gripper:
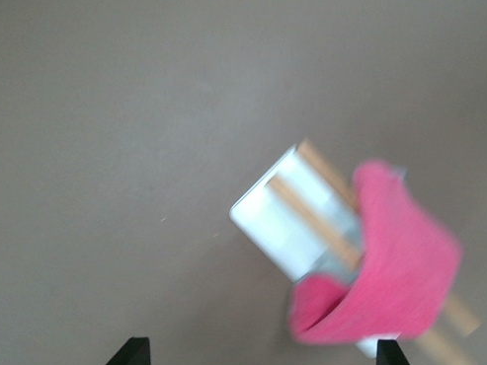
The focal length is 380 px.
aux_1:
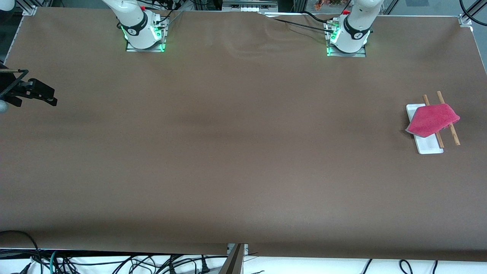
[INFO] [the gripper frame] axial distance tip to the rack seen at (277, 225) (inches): 10
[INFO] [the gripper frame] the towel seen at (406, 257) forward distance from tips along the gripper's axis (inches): 6
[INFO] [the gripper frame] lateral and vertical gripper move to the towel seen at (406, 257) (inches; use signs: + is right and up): 4, 0
